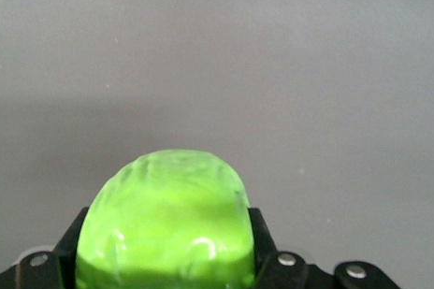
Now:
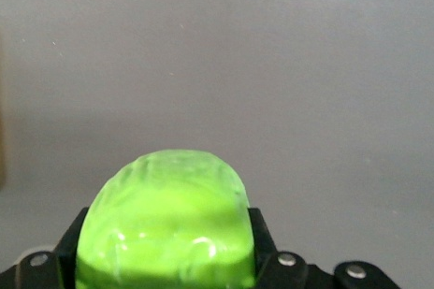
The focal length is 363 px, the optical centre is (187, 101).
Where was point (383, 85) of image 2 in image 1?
[313, 99]
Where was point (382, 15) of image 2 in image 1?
[310, 31]
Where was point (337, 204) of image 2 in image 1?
[271, 213]
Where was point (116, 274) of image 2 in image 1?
moved
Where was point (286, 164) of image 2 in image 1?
hidden
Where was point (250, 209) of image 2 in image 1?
on the gripper
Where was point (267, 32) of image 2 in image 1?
[199, 46]
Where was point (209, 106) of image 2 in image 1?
[144, 118]
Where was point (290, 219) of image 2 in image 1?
hidden
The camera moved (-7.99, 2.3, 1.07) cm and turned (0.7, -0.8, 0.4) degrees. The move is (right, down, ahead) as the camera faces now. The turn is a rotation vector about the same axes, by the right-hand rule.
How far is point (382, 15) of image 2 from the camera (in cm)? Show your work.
Match in image 1: (310, 31)
Lens distortion: small
With the camera's turn undone = (310, 31) rotated by (-0.7, 0.8, -0.4) degrees = (315, 34)
Parallax in x = 315 - 382 = -67 px
Pixels from centre = 315 - 187 = 128 px
Depth = (focal length * move right - pixels from centre * move ahead) / parallax = (363 * (-7.99) - 128 * 1.07) / (-67) = (-2900.37 - 136.96) / (-67) = -3037.33 / (-67) = 45.3 cm
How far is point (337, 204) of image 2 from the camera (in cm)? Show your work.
Match in image 1: (271, 213)
Lens distortion: small
With the camera's turn undone = (271, 213) rotated by (-0.7, 0.8, -0.4) degrees = (277, 218)
Parallax in x = 277 - 337 = -60 px
Pixels from centre = 277 - 187 = 90 px
Depth = (focal length * move right - pixels from centre * move ahead) / parallax = (363 * (-7.99) - 90 * 1.07) / (-60) = (-2900.37 - 96.3) / (-60) = -2996.67 / (-60) = 49.9 cm
